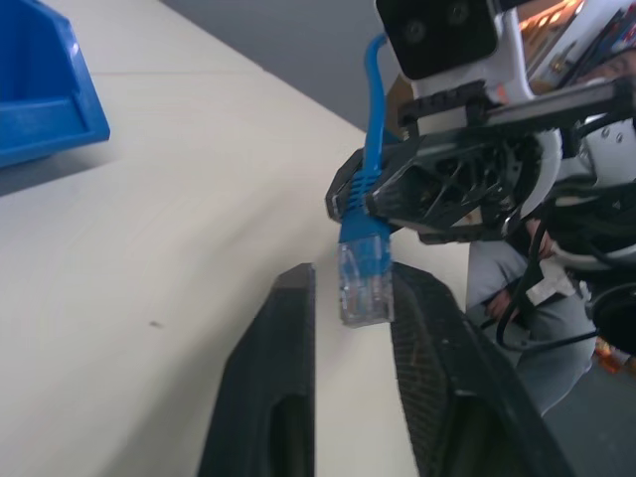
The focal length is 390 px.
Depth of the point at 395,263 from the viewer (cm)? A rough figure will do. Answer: 9 cm
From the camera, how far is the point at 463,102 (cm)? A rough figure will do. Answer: 15 cm
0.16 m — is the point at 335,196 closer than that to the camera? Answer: yes
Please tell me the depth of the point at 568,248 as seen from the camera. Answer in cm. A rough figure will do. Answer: 27 cm
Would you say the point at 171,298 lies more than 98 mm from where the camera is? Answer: yes
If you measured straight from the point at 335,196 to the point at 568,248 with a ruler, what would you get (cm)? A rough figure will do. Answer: 23 cm
